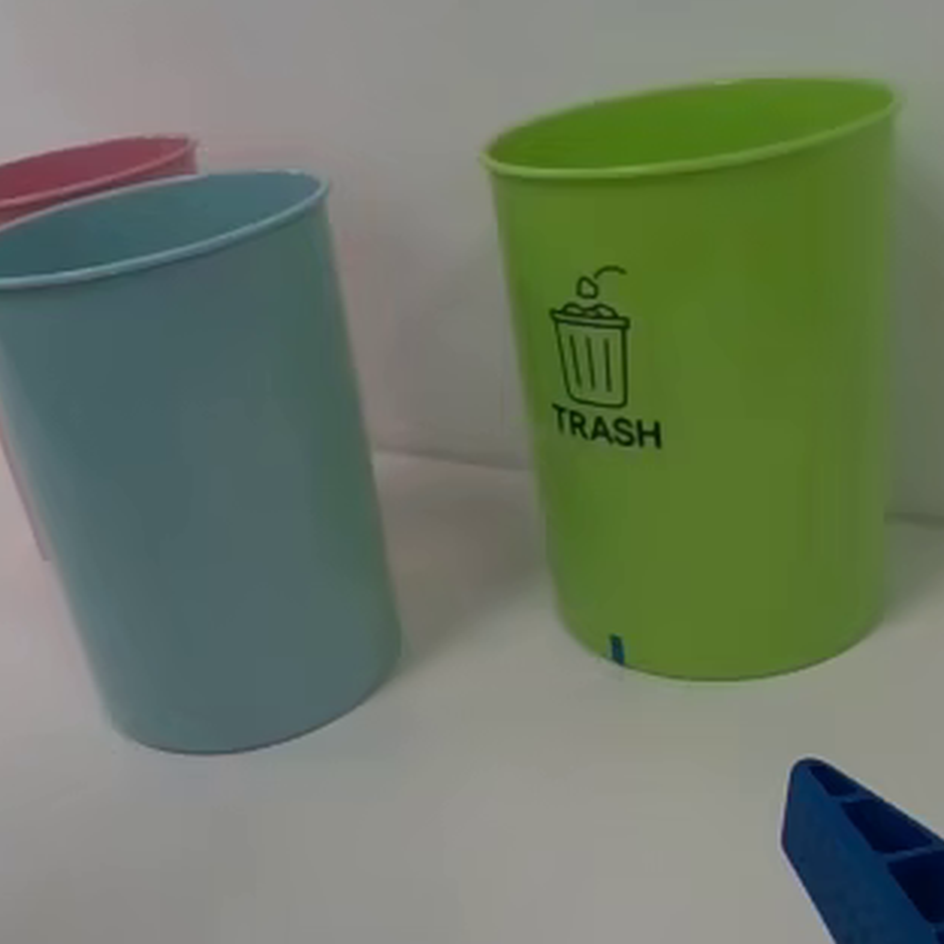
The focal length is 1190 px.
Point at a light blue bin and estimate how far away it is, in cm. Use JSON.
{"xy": [185, 414], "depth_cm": 45.2}
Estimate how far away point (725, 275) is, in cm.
42.5
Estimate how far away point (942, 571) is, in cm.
54.2
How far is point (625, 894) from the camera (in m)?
0.406
